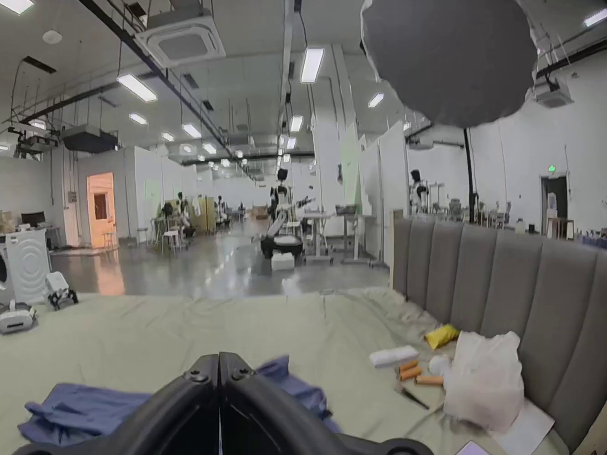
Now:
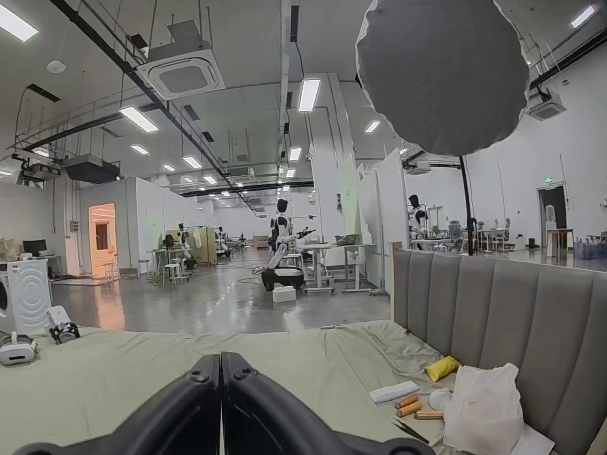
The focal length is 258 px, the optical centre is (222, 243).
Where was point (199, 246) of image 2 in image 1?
[198, 215]
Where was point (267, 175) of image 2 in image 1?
[268, 145]
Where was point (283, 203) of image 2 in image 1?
[283, 172]
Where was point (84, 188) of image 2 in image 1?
[81, 159]
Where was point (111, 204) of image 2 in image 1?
[110, 174]
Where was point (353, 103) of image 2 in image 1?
[356, 76]
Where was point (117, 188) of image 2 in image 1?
[115, 158]
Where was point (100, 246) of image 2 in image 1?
[99, 216]
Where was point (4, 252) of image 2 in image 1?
[2, 224]
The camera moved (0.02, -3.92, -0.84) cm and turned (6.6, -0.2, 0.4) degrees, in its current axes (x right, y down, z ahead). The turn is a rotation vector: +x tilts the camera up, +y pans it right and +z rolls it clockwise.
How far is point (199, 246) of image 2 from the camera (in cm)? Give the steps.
Same point in image 1: (198, 215)
Lens distortion: small
Corrected for the turn = (198, 215) rotated by (-6.6, 0.2, -0.4) degrees = (199, 245)
Parallax in y = 245 − 246 = -1 px, too small to triangulate
Estimated depth ≈ 761.5 cm
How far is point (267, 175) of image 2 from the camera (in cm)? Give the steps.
Same point in image 1: (268, 145)
Lens distortion: small
Corrected for the turn = (268, 145) rotated by (-6.6, 0.2, -0.4) degrees = (267, 177)
Parallax in y = 177 − 175 = 2 px, too small to triangulate
Estimated depth ≈ 777.6 cm
